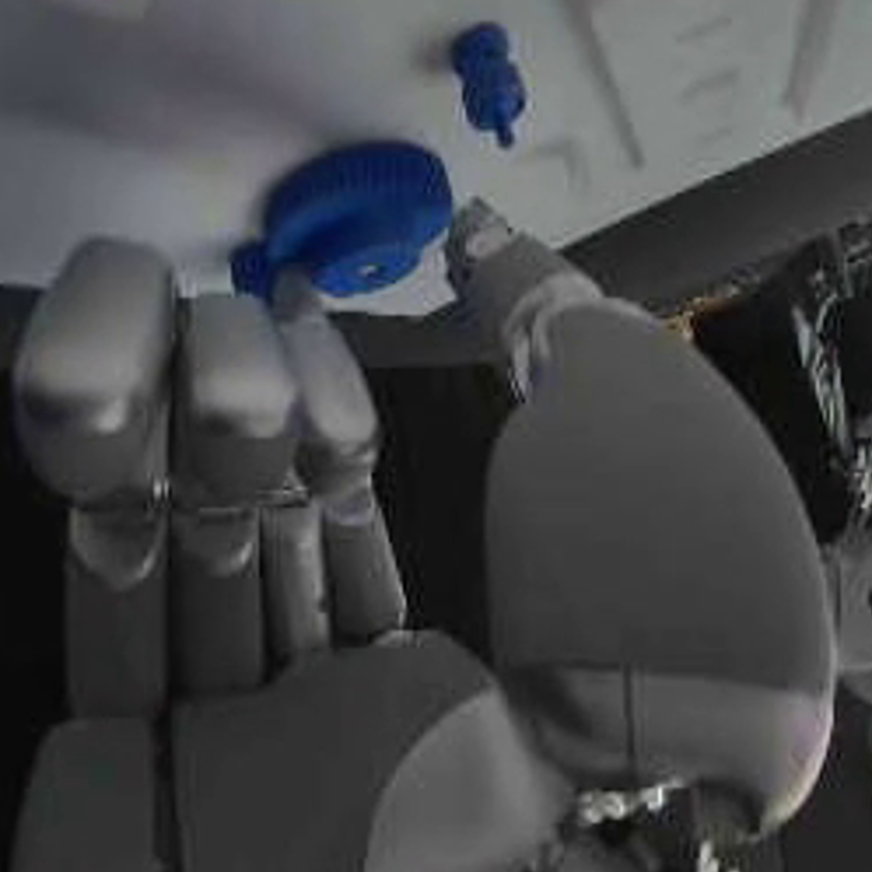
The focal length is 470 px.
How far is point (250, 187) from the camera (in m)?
0.124
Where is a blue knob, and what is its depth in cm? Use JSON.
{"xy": [492, 85], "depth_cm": 8.9}
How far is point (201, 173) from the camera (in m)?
0.110
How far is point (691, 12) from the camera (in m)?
0.087
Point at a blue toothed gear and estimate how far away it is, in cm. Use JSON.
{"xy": [355, 218], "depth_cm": 12.9}
